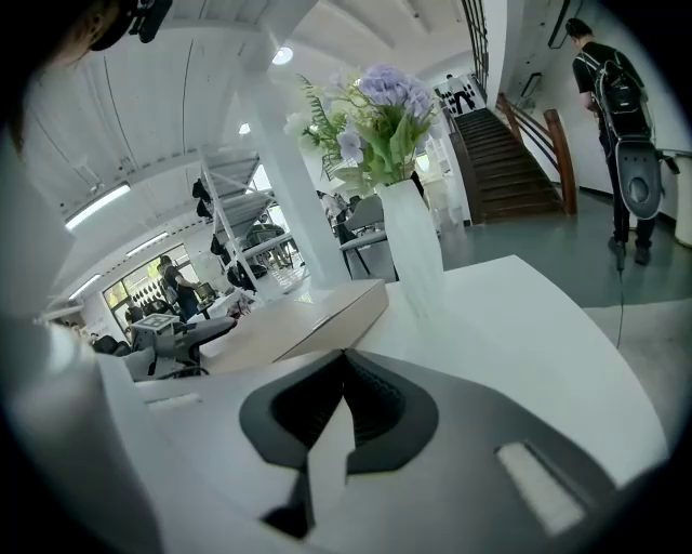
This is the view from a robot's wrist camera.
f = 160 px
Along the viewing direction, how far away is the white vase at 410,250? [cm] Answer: about 22.0cm
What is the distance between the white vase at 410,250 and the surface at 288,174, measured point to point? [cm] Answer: about 119.3cm
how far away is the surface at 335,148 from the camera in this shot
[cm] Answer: about 20.4cm
